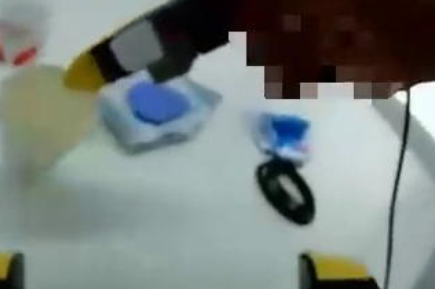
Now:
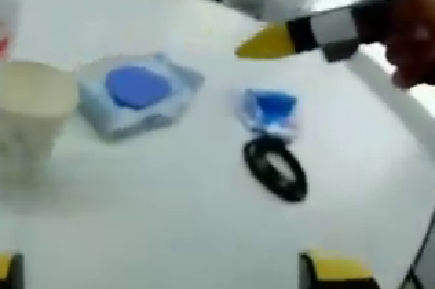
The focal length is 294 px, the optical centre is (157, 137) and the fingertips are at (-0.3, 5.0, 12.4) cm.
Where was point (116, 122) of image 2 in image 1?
[136, 136]
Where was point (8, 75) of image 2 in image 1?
[26, 81]
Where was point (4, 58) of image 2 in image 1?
[32, 64]
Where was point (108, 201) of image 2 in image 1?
[121, 211]
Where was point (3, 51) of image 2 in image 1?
[32, 58]
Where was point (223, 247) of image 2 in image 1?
[232, 262]
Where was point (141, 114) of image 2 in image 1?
[160, 130]
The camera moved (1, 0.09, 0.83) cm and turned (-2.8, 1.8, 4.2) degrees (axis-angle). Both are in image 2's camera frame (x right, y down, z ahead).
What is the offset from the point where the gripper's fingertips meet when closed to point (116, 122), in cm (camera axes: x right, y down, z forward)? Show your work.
Same point in image 1: (136, 136)
Lens distortion: small
With the camera's turn undone = (136, 136) rotated by (2.8, -1.8, -4.2) degrees = (126, 123)
Parallax in x = 126 - 116 = 10 px
Pixels from centre = 126 - 157 = -31 px
Depth = (focal length · move right - pixels from centre · move ahead) / parallax = (294 · 1 - (-31) · 0.83) / 10 = (294 - (-25.73)) / 10 = 319.73 / 10 = 32.0 cm
Right of the camera = (x - centre x) · depth / focal length = (116 - 157) · 32.0 / 294 = -4.5 cm
Down from the camera = (y - centre y) · depth / focal length = (122 - 137) · 32.0 / 294 = -1.6 cm
Offset = (right, down, depth) - fingertips = (-4.5, -1.6, 32.0) - (-0.3, 5.0, 12.4) = (-4.2, -6.6, 19.6) cm
Would the fingertips close on that exact spot? no
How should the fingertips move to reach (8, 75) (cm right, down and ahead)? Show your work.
Same point in image 1: (26, 81)
Lens distortion: too large to triangulate
Depth by eye ≈ 19.0 cm
Right of the camera ≈ -10.8 cm
Down from the camera ≈ -4.5 cm
Offset = (right, down, depth) - fingertips = (-10.8, -4.5, 19.0) - (-0.3, 5.0, 12.4) = (-10.5, -9.5, 6.6) cm
Would the fingertips close on that exact spot? no
